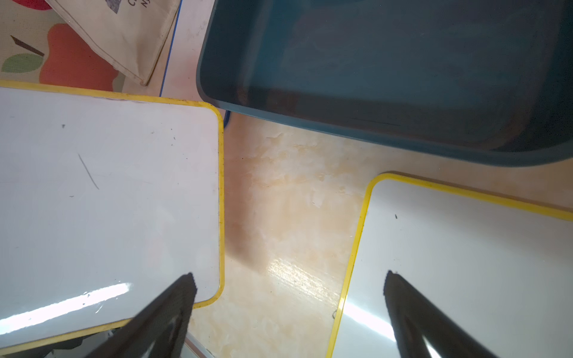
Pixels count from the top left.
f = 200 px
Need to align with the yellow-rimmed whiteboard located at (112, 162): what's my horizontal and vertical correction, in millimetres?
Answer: Left 154mm, up 19mm
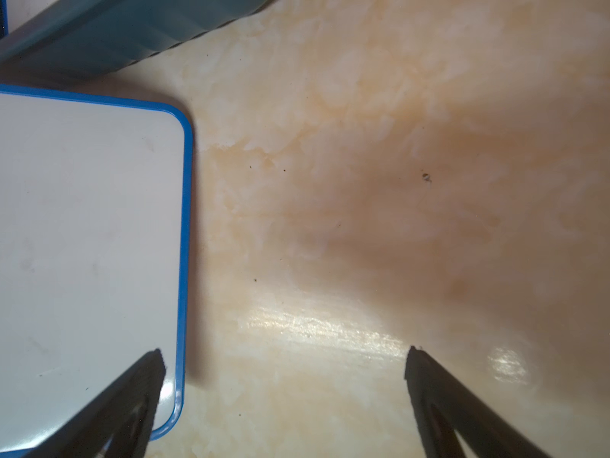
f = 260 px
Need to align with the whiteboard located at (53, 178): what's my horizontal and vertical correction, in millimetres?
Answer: Left 148mm, up 39mm
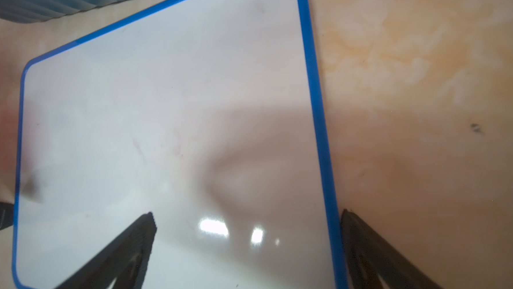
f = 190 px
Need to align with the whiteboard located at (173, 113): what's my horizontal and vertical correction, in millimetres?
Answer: Left 50mm, up 29mm
